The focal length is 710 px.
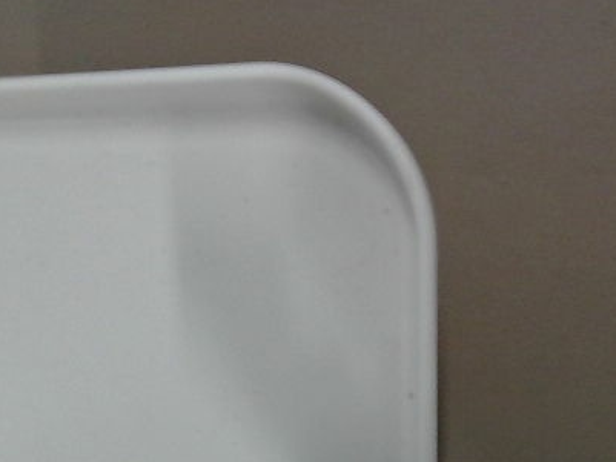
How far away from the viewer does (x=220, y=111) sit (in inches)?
8.29

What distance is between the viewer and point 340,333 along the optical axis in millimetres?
201

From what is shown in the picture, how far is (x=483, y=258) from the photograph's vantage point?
0.798ft

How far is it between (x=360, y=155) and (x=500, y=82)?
61mm

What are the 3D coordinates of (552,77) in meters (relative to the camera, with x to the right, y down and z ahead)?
(0.079, -0.050, 0.226)

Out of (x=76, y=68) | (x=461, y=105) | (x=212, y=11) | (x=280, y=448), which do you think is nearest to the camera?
(x=280, y=448)

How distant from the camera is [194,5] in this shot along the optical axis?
0.896 feet

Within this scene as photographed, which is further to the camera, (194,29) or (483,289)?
(194,29)

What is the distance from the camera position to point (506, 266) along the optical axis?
0.24m

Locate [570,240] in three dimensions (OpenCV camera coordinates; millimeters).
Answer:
(87, 3, 231)

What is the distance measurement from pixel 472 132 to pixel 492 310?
0.06m

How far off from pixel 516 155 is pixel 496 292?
1.88 inches

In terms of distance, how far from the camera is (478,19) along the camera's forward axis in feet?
0.76

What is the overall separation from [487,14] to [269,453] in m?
0.15

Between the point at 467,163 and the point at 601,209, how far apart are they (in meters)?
0.05

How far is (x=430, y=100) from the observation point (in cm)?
24.3

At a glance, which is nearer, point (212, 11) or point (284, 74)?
point (284, 74)

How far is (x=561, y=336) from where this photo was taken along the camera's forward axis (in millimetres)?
236

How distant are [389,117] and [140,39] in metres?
0.10

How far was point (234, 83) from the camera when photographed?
0.703 feet

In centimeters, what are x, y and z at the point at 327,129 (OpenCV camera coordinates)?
(0.6, -2.9, 20.7)

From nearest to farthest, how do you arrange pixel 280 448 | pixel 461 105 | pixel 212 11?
pixel 280 448 < pixel 461 105 < pixel 212 11

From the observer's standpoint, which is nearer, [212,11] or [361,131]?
[361,131]
